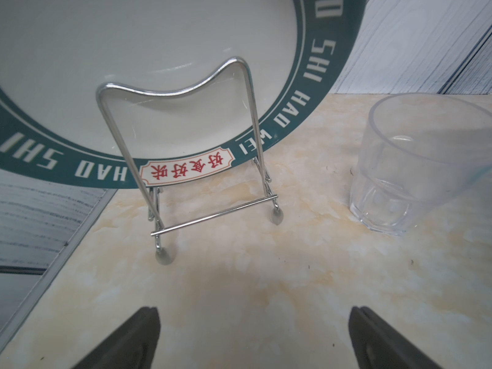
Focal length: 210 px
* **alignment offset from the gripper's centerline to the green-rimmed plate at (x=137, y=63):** Left by 5.3cm; up by 9.5cm
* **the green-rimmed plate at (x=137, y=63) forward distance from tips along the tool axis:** 5.2cm
